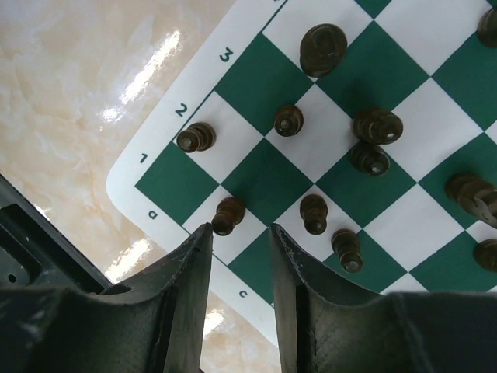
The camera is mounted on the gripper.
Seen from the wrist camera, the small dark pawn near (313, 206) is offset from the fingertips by 0.037 m to the right.
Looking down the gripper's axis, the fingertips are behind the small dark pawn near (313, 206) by 0.014 m.
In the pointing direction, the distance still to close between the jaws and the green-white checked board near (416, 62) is 0.055 m.
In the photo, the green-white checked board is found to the right of the gripper.
